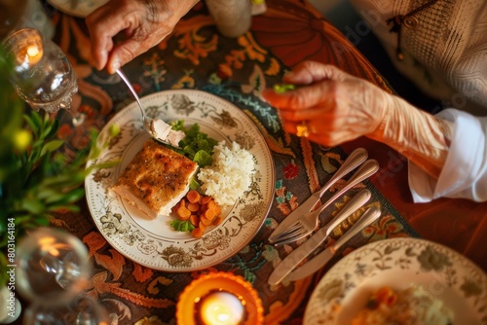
Estimate the distance between the camera and the knife located at (317, 238). (in centimeters) Answer: 95.5 cm
I need to know: is the silver fork located at (314, 216) over 40 cm from the camera? Write 1 for yes and 0 for no. Answer: 1
What distance is the spot at (301, 204) from the camera at (centimeters)? Answer: 98.7 cm
depth from camera for the spot at (213, 43)
(in centimeters) Answer: 110.3 cm
the depth at the wine glass located at (51, 267) (centimeters)? Answer: 93.1 cm
